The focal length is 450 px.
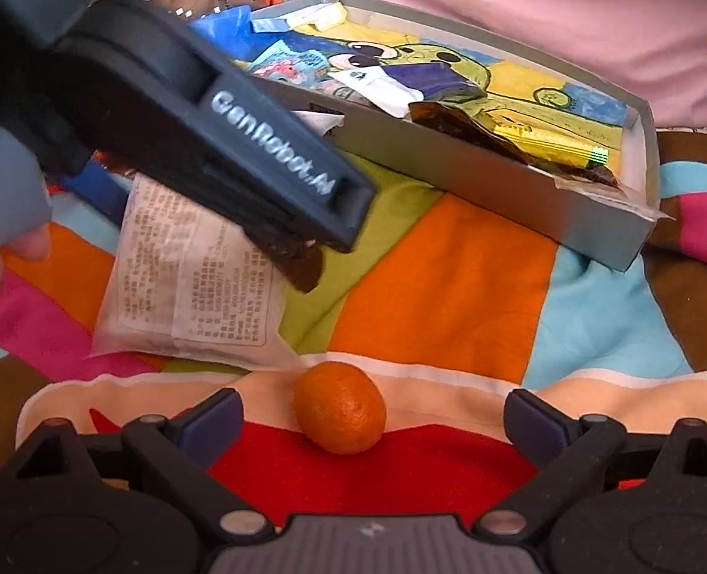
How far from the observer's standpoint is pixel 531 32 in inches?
14.27

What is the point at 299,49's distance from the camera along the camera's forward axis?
361mm

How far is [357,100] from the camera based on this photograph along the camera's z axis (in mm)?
235

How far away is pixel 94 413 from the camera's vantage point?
14.6 centimetres

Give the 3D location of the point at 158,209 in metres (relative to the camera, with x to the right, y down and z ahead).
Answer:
(-0.087, -0.034, 0.182)

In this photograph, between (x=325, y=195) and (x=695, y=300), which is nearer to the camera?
(x=325, y=195)

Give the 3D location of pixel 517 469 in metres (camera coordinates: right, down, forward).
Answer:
(0.054, 0.061, 0.131)

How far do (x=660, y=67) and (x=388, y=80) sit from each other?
333 mm

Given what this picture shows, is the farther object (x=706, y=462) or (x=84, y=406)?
(x=84, y=406)

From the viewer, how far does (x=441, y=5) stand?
38.5 cm

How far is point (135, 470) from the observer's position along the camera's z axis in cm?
7.6

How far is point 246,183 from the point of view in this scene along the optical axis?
86 millimetres

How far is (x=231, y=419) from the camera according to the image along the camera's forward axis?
11.3 centimetres

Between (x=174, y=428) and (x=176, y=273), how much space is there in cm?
9.5

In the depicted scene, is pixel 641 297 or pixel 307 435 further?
pixel 641 297

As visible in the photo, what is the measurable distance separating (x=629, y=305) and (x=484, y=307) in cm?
7.9

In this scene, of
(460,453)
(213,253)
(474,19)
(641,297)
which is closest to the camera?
(460,453)

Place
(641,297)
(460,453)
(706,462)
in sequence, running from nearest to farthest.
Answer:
(706,462), (460,453), (641,297)

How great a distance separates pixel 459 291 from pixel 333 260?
0.06m

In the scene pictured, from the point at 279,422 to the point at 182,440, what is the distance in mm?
80

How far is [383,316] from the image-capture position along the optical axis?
0.649 ft

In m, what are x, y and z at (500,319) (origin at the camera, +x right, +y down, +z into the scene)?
(0.064, 0.014, 0.188)

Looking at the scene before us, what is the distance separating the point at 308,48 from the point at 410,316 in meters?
0.29
